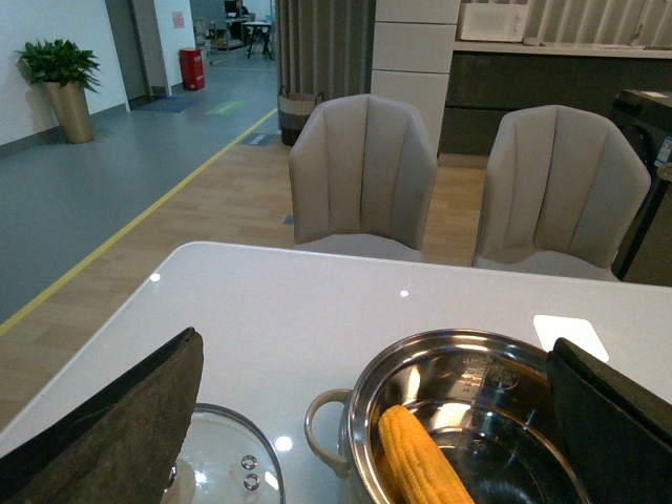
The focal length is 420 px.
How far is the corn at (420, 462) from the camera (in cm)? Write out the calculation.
Real size ≈ 4.4 cm
Edges: (395, 480), (440, 449)
Apparent size = √((440 - 395)² + (480 - 449)²) = 55 px
Depth = focal length × real size / apparent size = 420 × 4.4 / 55 = 33.6 cm
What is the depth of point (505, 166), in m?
1.20
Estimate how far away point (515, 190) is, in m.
1.26
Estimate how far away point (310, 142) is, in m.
1.23
